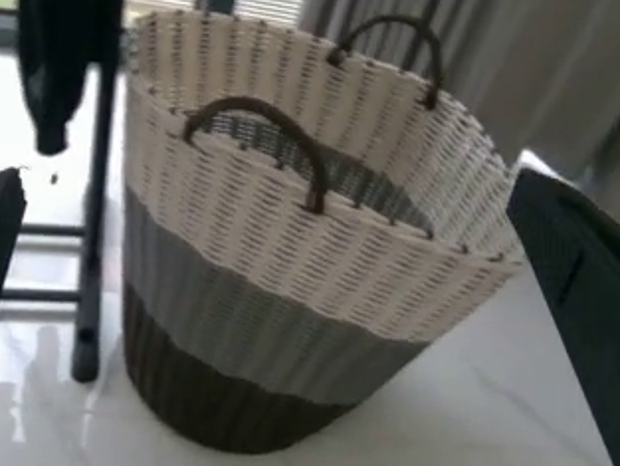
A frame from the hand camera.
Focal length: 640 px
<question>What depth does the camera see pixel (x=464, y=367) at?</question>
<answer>1068 mm</answer>
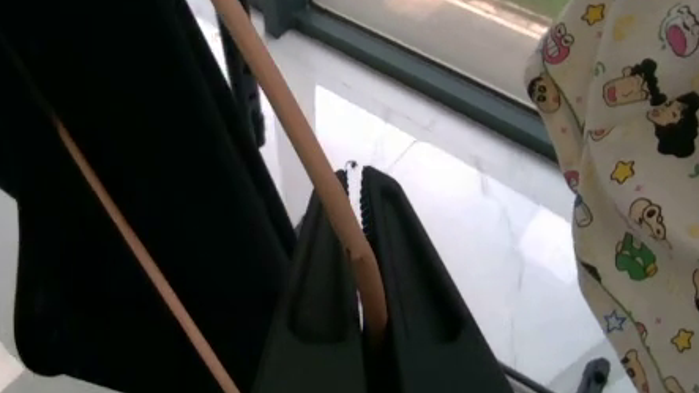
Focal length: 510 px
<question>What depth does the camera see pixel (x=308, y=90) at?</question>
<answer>1441 mm</answer>
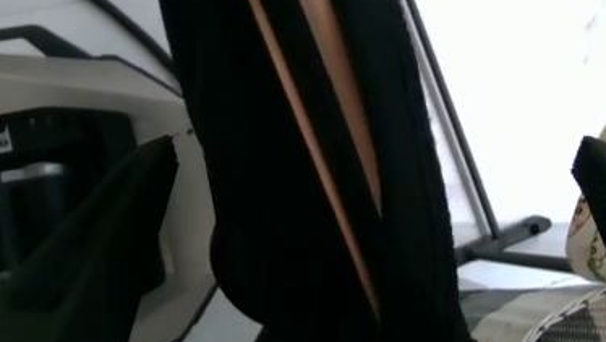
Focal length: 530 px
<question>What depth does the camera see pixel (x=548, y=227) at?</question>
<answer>1070 mm</answer>
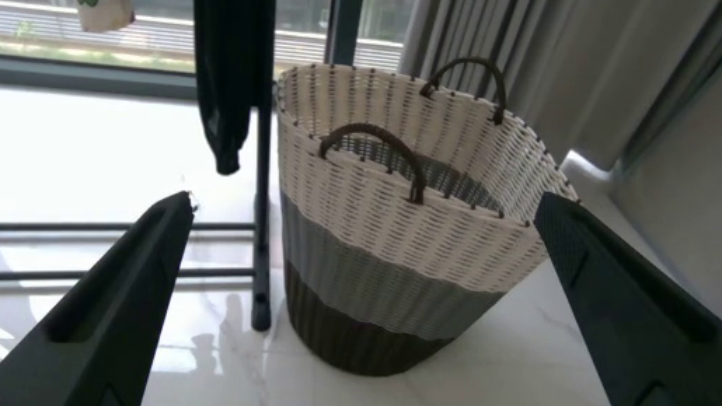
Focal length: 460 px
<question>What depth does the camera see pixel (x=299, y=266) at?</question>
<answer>746 mm</answer>
